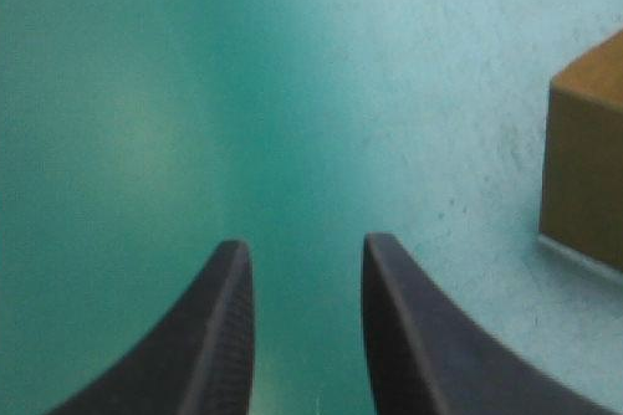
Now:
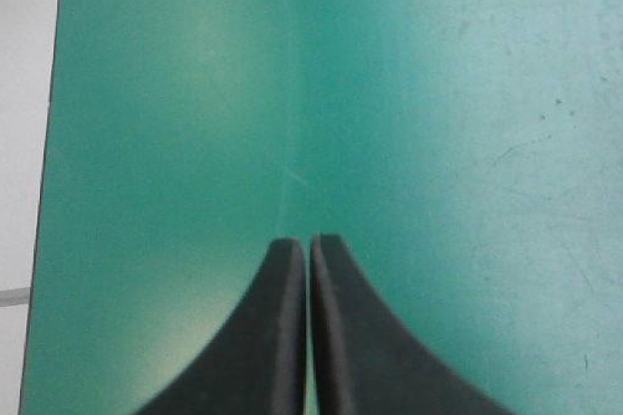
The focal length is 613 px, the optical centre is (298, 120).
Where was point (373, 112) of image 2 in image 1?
[298, 226]
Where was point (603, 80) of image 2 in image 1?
[486, 179]
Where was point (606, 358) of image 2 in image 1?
out of view
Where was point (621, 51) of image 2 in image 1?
[496, 154]
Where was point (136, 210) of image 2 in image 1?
[83, 346]
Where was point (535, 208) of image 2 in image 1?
hidden
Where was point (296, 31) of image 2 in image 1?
[222, 157]
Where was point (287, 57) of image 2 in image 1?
[216, 182]
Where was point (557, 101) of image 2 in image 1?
[451, 201]
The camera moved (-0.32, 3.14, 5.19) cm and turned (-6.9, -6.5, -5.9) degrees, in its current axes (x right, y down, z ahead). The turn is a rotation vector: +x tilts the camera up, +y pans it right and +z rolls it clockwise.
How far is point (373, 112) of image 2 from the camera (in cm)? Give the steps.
Match in image 1: (298, 226)
Lens distortion: small
With the camera's turn undone = (298, 226) rotated by (6.9, 6.5, 5.9) degrees = (360, 155)
Disparity in y = 155 - 112 = 43 px
Pixels from centre = 155 - 120 = 35 px
Depth = (focal length * move down - pixels from centre * move ahead) / disparity = (613 * 3.14 - 35 * 5.19) / 43 = (1924.82 - 181.65) / 43 = 1743.17 / 43 = 40.5 cm
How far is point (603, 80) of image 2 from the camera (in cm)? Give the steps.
Match in image 1: (486, 179)
Lens distortion: small
With the camera's turn undone = (486, 179) rotated by (6.9, 6.5, 5.9) degrees = (560, 129)
Disparity in y = 129 - 80 = 49 px
Pixels from centre = 129 - 120 = 9 px
Depth = (focal length * move down - pixels from centre * move ahead) / disparity = (613 * 3.14 - 9 * 5.19) / 49 = (1924.82 - 46.71) / 49 = 1878.11 / 49 = 38.3 cm
